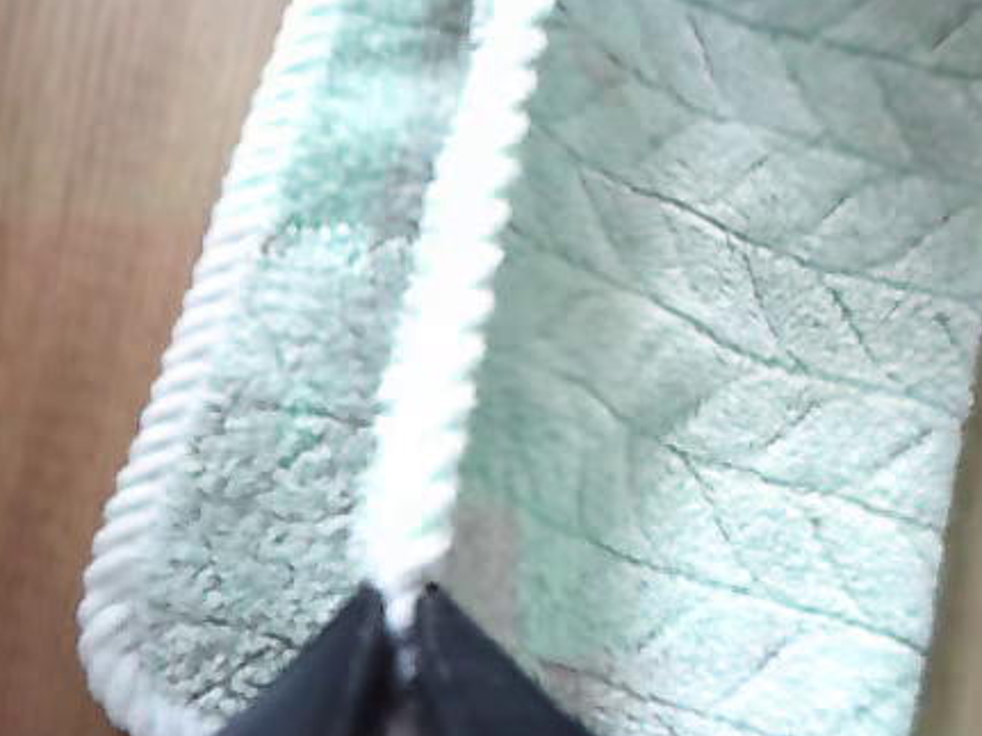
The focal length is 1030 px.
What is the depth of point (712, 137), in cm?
19.4
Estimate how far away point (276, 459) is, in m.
0.189
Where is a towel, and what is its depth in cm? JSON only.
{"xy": [675, 288], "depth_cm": 18.9}
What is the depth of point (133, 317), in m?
0.202
